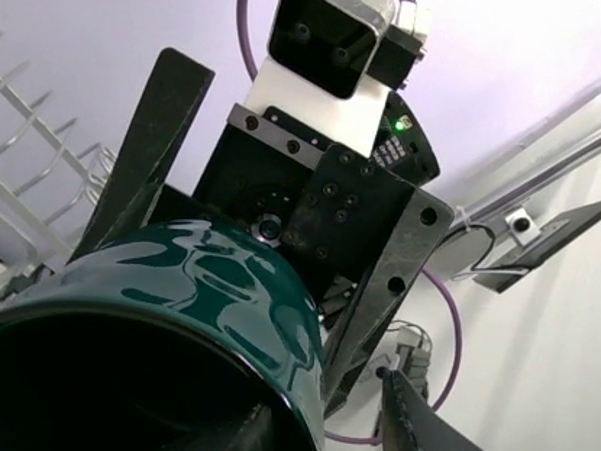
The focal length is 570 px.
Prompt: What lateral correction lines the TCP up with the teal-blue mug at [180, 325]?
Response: left 3 cm

